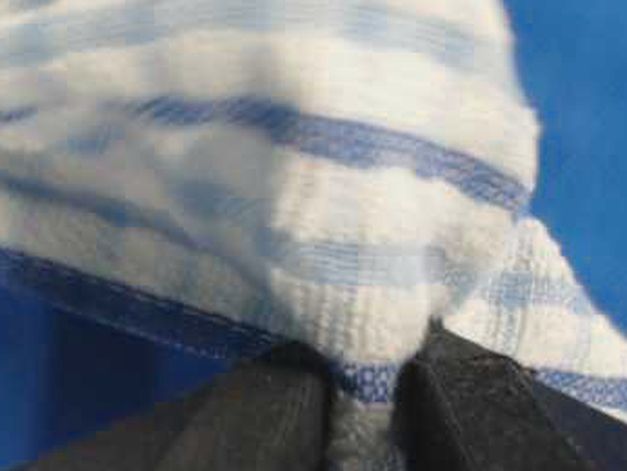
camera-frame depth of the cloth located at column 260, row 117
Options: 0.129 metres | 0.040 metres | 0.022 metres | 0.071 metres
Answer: 0.129 metres
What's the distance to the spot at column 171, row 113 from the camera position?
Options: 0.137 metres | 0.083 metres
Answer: 0.137 metres
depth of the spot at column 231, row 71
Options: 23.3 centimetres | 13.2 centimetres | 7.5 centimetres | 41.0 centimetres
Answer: 13.2 centimetres
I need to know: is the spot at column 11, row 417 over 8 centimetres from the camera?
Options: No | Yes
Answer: Yes
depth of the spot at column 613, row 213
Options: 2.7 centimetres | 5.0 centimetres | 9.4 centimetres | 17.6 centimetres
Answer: 17.6 centimetres
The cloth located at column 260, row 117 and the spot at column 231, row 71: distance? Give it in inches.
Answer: 0.3 inches
